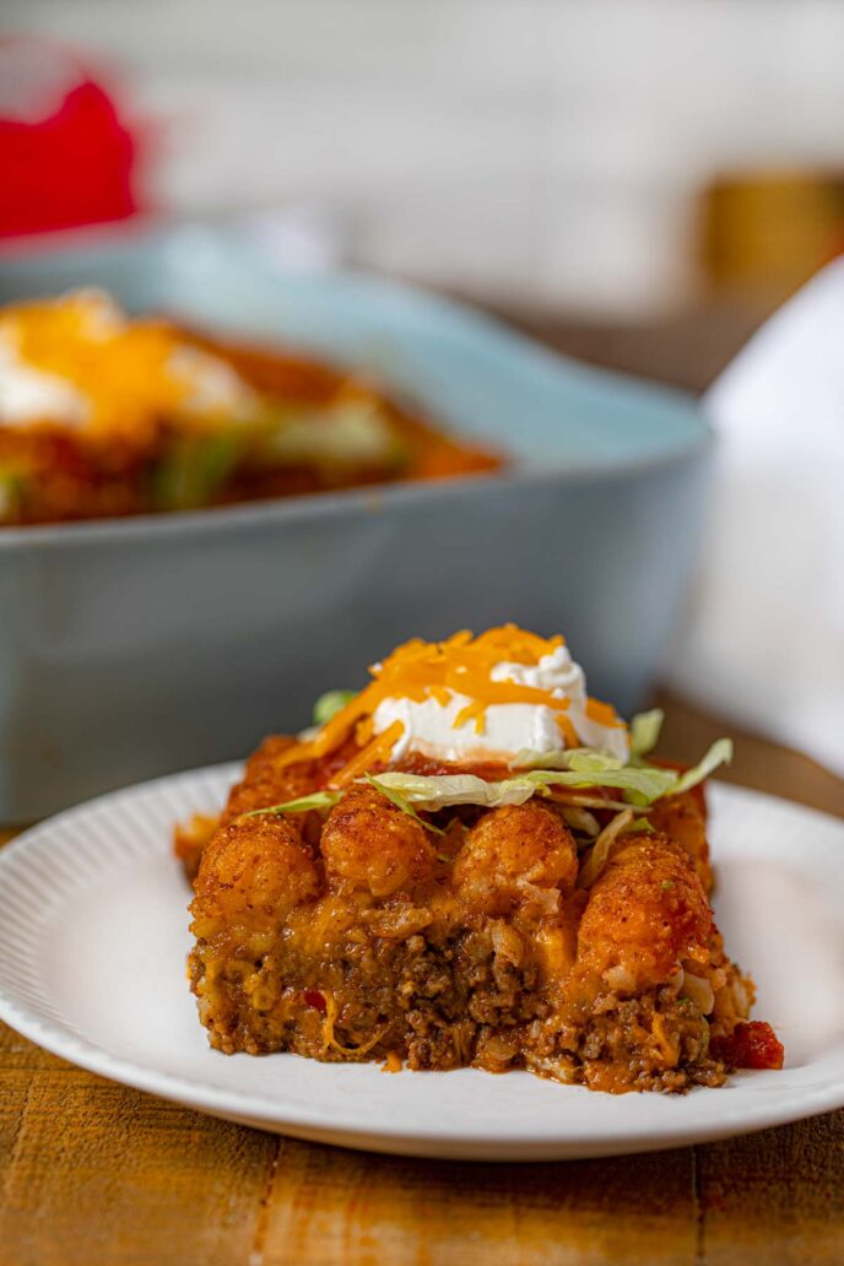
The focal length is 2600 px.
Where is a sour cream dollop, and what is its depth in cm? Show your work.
Pixel: (501, 719)
Edge pixels: (374, 732), (620, 724)
Apparent span = √((620 - 374)² + (732 - 724)²) = 246 px
Physical span ≈ 4.6 cm
Depth = focal length · physical span / apparent span = 2600 · 4.6 / 246 = 48.6 cm
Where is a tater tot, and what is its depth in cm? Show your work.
Pixel: (644, 913)
Edge pixels: (631, 986), (667, 838)
Apparent span = √((667 - 631)² + (986 - 838)²) = 152 px
Physical span ≈ 2.7 cm
Depth = focal length · physical span / apparent span = 2600 · 2.7 / 152 = 46.2 cm
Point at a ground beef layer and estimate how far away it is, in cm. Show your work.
Pixel: (458, 942)
Edge pixels: (195, 897), (752, 993)
Apparent span = √((752 - 195)² + (993 - 897)²) = 565 px
Physical span ≈ 10.0 cm
Depth = focal length · physical span / apparent span = 2600 · 10.0 / 565 = 46.0 cm
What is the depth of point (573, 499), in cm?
63.8
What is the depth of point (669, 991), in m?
0.451
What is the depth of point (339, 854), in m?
0.463
